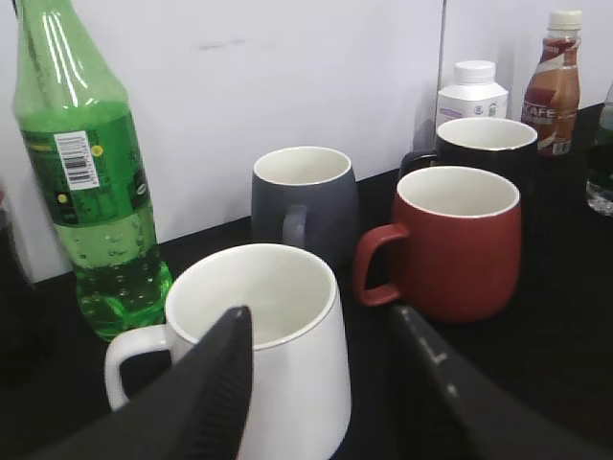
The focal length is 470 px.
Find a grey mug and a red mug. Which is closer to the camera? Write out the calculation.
Grey mug: pixel (305, 204), depth ≈ 33.8 cm
Red mug: pixel (457, 244), depth ≈ 28.7 cm
Depths: 28.7 < 33.8
Answer: red mug
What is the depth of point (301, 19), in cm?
43.0
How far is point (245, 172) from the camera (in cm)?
45.8
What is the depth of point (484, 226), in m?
0.281
